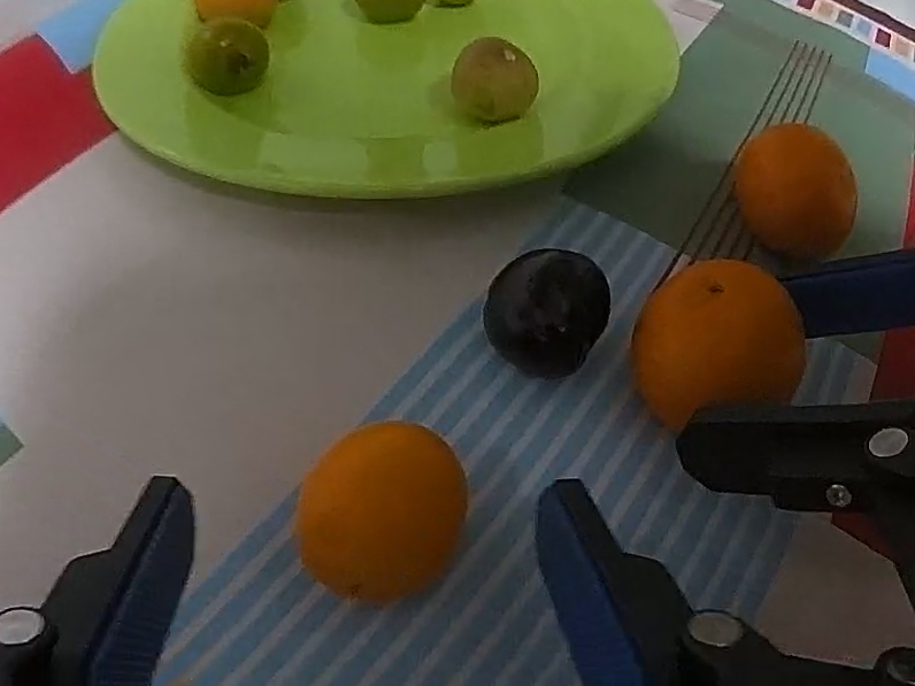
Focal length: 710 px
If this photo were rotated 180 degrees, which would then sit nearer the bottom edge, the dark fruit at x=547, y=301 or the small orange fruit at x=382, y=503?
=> the dark fruit
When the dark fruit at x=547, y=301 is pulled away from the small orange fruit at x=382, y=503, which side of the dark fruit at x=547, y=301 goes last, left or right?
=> left
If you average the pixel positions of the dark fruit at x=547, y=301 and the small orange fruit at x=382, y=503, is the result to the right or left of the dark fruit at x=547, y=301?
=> left
